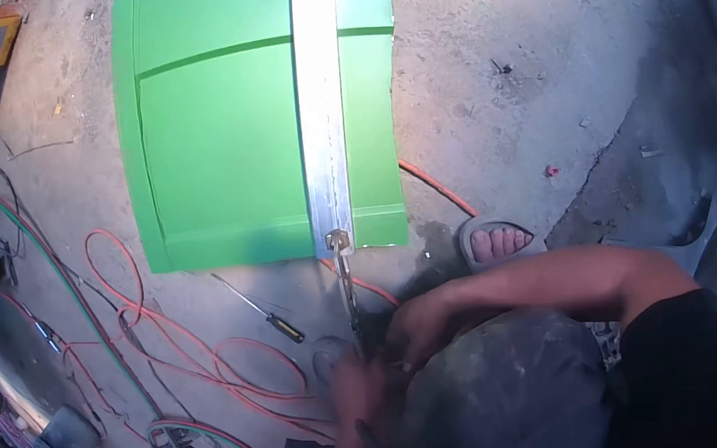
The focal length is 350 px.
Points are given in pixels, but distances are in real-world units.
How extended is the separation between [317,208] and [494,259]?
0.860 feet

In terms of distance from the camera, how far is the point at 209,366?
707 millimetres

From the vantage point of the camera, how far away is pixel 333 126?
0.380 metres

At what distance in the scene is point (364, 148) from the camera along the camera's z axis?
0.418m

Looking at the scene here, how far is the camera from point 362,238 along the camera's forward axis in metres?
0.453

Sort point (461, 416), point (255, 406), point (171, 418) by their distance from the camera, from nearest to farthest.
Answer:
point (461, 416), point (255, 406), point (171, 418)

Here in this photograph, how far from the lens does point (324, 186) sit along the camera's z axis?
0.404 m

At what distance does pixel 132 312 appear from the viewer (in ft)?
2.262

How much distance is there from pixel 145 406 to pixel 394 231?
1.037m

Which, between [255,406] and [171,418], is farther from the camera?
[171,418]

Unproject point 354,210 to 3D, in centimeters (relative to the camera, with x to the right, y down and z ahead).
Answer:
(-0.4, -1.7, 43.5)

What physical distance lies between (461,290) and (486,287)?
1.21 inches

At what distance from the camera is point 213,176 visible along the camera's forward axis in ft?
1.348

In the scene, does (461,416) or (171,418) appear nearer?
(461,416)

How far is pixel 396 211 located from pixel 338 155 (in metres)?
0.104

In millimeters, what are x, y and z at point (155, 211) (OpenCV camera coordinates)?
(-274, -24, 413)

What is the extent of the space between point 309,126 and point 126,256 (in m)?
0.548

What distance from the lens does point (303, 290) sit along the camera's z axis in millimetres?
582

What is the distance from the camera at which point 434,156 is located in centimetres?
47.8

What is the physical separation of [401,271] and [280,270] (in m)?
0.204

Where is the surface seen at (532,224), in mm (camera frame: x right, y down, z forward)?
(258, -4, 474)

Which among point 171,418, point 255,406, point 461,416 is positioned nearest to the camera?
point 461,416
